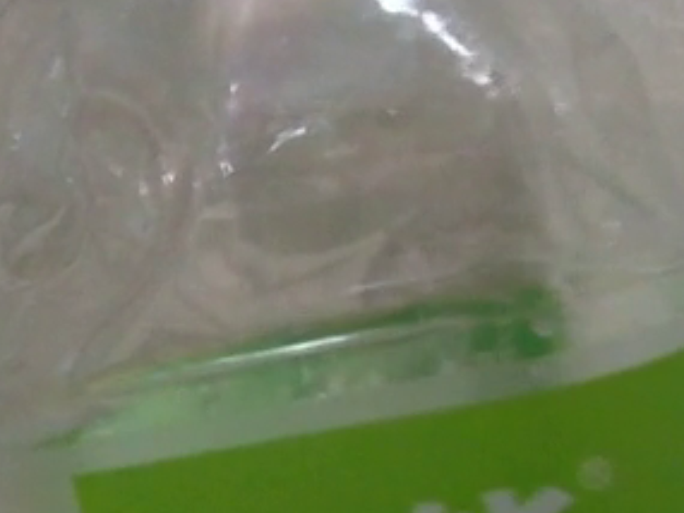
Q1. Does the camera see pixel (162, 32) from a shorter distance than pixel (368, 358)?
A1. No.

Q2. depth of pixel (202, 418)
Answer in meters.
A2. Approximately 0.064 metres.

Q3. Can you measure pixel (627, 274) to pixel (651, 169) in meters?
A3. Approximately 0.013 metres.

